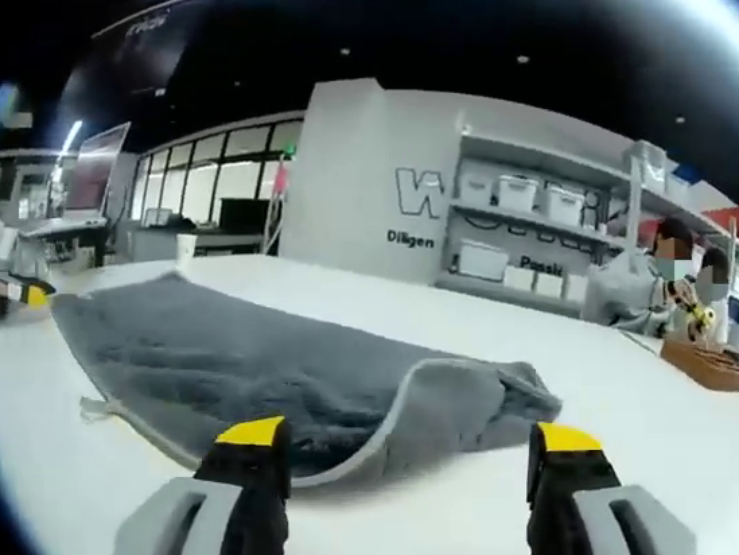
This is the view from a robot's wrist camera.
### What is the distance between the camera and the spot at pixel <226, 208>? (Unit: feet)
12.5 ft

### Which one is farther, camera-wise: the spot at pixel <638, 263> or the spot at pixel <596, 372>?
The spot at pixel <638, 263>

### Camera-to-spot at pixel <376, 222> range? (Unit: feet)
9.1 ft

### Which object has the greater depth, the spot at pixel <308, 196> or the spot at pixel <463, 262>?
The spot at pixel <308, 196>

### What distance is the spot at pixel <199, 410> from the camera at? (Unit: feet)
0.6 ft

